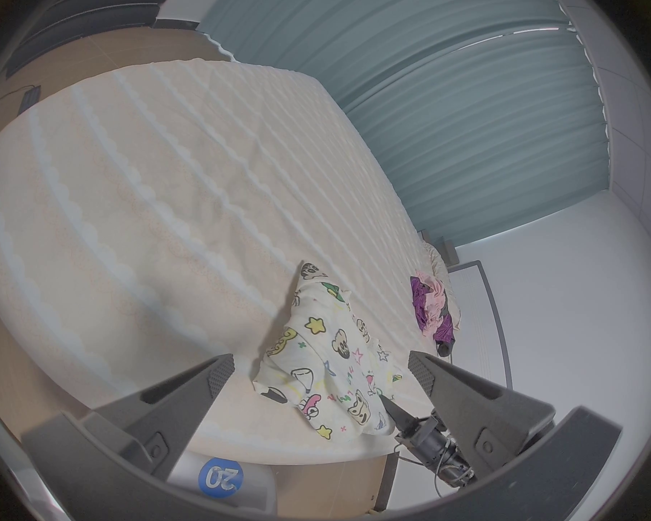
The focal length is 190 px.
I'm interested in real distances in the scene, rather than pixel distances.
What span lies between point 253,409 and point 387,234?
0.714 m

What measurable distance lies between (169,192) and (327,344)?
0.254 m

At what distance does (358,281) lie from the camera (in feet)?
1.414

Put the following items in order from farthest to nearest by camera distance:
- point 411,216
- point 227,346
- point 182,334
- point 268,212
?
point 411,216
point 268,212
point 227,346
point 182,334

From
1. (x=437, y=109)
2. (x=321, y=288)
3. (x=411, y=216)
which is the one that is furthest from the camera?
(x=411, y=216)

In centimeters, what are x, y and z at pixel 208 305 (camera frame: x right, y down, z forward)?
(-12.3, 4.7, 17.2)

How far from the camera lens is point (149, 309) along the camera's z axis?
0.411 feet

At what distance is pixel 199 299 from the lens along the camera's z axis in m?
0.166

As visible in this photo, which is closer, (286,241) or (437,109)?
(286,241)

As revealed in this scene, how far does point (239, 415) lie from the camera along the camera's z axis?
0.492 ft

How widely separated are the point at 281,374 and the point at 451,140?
70.31 inches

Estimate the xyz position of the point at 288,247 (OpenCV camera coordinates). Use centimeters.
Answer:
(-5.9, -2.1, 29.1)

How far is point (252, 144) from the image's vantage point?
0.977 ft

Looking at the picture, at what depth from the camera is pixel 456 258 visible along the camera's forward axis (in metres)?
1.729

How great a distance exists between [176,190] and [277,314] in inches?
7.92

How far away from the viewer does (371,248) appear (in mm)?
555

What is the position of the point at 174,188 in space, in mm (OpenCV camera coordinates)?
(-177, -86, 173)

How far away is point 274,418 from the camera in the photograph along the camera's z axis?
0.176 metres

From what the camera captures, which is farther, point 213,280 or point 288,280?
point 288,280

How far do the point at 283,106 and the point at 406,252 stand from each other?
81.5 centimetres

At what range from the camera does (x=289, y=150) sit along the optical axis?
1.257ft

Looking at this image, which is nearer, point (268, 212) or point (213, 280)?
point (213, 280)

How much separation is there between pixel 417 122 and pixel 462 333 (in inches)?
66.11
